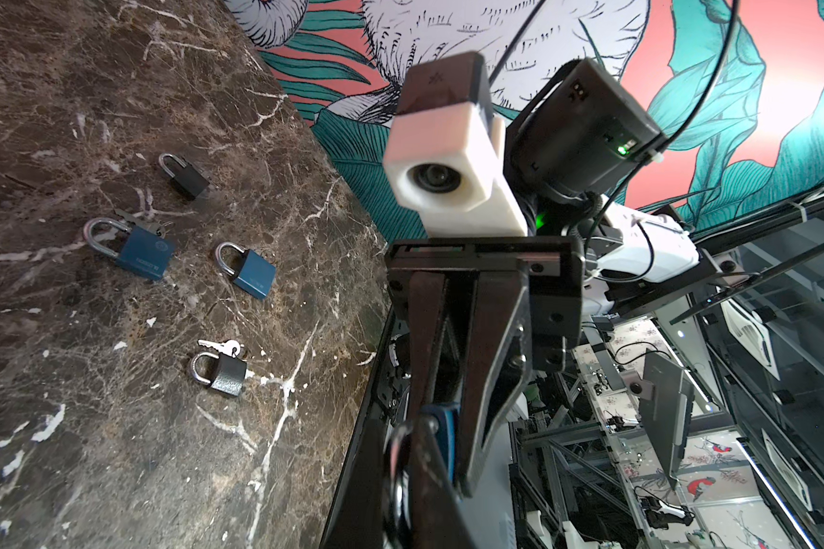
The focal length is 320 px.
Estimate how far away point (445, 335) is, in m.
0.148
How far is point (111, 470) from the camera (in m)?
0.221
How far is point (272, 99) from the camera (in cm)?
57.5
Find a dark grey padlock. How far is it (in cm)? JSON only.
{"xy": [230, 368], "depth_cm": 30.5}
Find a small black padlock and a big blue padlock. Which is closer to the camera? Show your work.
Small black padlock: at (189, 181), depth: about 35.3 cm
Big blue padlock: at (144, 254), depth: about 28.1 cm
Depths: 28.1 < 35.3
Closer: big blue padlock
